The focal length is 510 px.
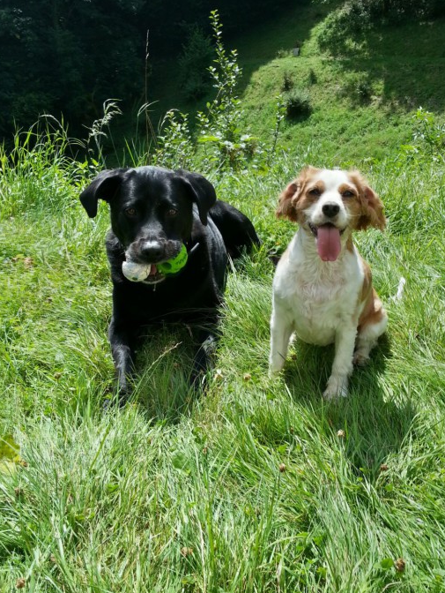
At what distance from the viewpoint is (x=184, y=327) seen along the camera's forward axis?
10.4 ft

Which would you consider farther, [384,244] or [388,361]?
[384,244]

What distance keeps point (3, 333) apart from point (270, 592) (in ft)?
7.13

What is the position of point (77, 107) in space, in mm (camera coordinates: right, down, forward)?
(-7295, -9559, 25748)

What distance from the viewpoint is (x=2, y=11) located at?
79.8ft

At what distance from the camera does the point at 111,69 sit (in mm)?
27244

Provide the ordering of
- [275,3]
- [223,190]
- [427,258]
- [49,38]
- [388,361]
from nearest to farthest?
1. [388,361]
2. [427,258]
3. [223,190]
4. [49,38]
5. [275,3]

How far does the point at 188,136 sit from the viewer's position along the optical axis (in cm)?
634

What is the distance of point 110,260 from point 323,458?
178cm

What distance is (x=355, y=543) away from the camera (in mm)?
1601

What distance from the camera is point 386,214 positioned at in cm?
404

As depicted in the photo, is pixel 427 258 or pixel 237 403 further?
pixel 427 258

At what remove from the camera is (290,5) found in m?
30.5

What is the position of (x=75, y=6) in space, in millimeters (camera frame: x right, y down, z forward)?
(-7767, -15298, 26803)

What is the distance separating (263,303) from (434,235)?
1559 mm

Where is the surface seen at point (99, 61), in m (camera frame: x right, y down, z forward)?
(-6.60, -12.59, 27.23)

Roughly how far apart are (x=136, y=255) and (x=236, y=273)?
3.58 feet

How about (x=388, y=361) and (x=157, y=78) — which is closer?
(x=388, y=361)

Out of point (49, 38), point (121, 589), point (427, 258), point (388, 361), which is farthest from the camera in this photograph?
point (49, 38)

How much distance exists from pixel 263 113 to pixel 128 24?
41.3ft

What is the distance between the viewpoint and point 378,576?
1.53 meters

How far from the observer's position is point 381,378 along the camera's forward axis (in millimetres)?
2470

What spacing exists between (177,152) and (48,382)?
12.1 feet
